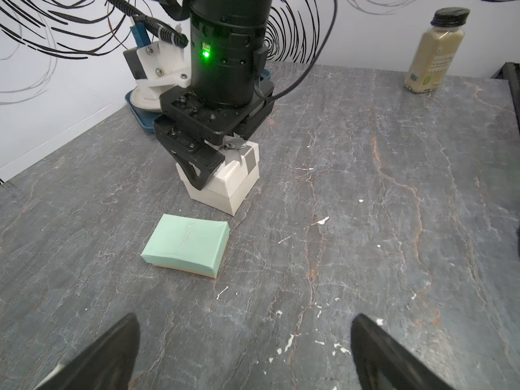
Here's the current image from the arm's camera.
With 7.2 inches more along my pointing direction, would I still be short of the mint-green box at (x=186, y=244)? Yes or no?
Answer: no
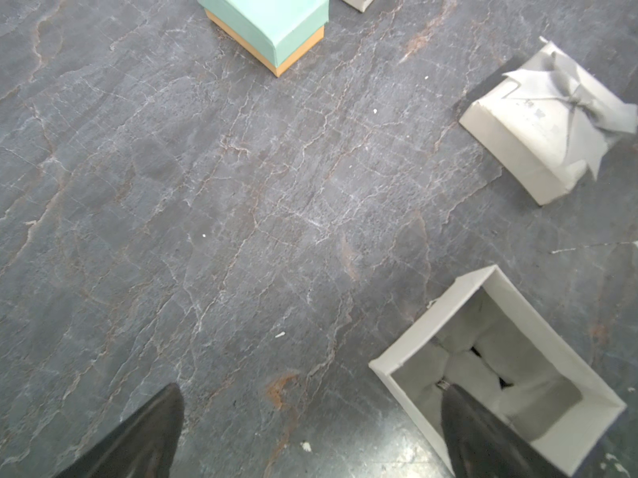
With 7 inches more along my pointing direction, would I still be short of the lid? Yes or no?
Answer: no
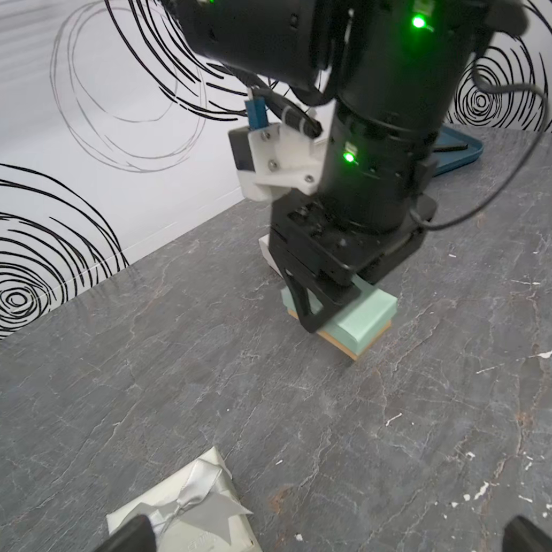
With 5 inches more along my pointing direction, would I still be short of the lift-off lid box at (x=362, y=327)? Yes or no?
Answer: yes
